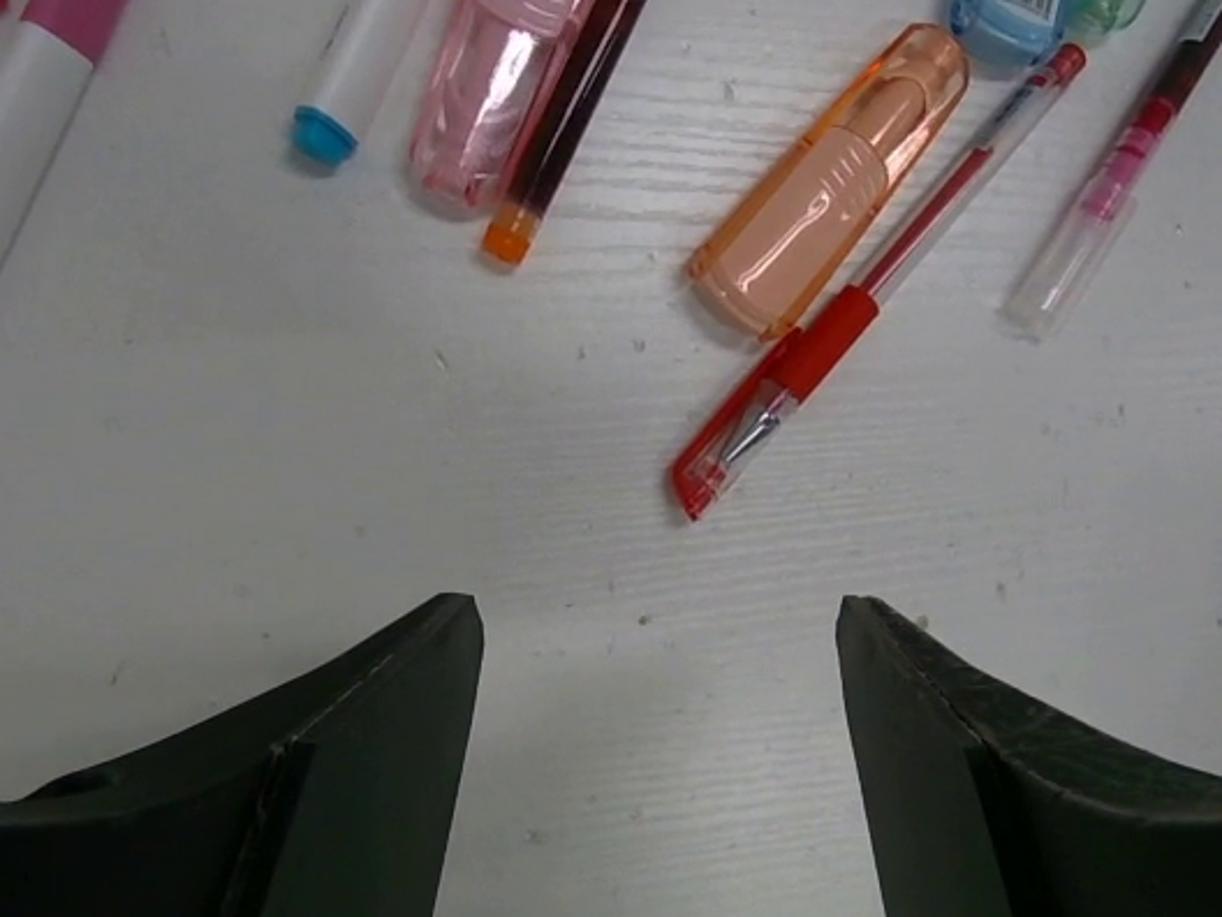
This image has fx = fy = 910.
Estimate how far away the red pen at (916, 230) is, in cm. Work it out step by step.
Actual span ≈ 14.7 cm
Endpoints: (679, 498), (1079, 48)
Apparent span = √((1079 - 679)² + (498 - 48)²) = 602 px
Distance from the camera = focal length × actual span / apparent span = 910 × 14.7 / 602 = 22.2 cm
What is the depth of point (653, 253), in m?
0.203
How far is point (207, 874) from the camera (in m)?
0.068
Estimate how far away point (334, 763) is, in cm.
9.1
